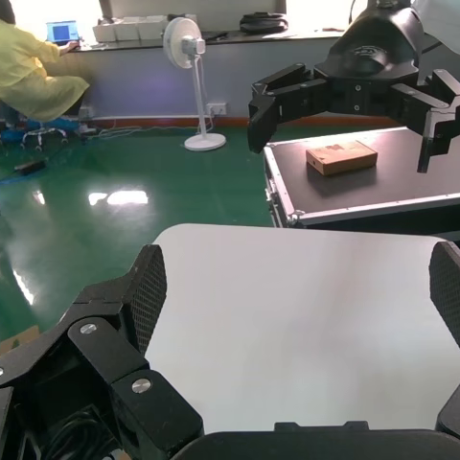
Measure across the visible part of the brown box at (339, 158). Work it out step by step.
Physical span ≈ 27.1 cm
Edge pixels: (309, 164), (376, 151)
Span in pixels = sqrt((376 - 309)^2 + (164 - 151)^2) = 68 px
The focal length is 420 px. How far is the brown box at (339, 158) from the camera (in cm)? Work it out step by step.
Depth = focal length * physical span / span in pixels = 420 * 27.1 / 68 = 167.4 cm
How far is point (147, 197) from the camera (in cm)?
275.5
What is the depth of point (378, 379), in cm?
54.6
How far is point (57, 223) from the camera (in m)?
2.50
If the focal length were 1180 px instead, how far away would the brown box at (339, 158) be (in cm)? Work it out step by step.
Depth = focal length * physical span / span in pixels = 1180 * 27.1 / 68 = 470.3 cm
